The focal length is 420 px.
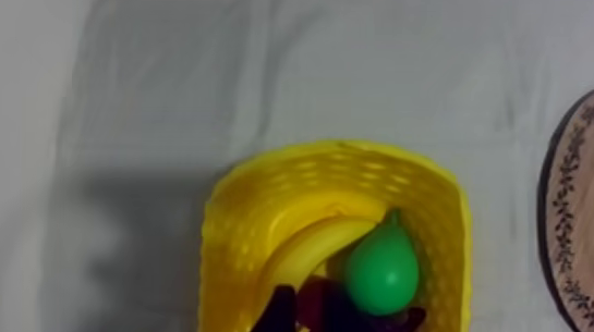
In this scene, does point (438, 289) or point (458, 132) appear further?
point (458, 132)

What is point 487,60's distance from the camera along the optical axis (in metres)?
0.394

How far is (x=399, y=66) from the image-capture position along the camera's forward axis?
407 mm

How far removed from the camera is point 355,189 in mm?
351

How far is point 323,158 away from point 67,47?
14.24 inches

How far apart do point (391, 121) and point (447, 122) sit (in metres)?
0.055

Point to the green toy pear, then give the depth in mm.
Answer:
(382,270), 321 mm

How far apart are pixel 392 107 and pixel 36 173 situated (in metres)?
0.390

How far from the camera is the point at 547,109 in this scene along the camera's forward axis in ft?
1.239

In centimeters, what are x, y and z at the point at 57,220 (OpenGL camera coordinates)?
(-26.9, -6.1, -41.5)

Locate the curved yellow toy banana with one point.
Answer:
(314, 248)

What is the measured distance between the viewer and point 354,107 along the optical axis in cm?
40.6

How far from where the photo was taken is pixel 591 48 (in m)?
0.382

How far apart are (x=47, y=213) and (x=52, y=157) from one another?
0.066 m

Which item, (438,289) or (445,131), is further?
(445,131)

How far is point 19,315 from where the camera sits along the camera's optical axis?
35.7cm

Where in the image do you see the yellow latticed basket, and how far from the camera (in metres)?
(223, 253), 0.306 metres

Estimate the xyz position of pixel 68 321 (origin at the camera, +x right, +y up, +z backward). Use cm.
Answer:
(-25.1, -17.1, -39.0)

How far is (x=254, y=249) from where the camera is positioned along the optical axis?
34.9 centimetres
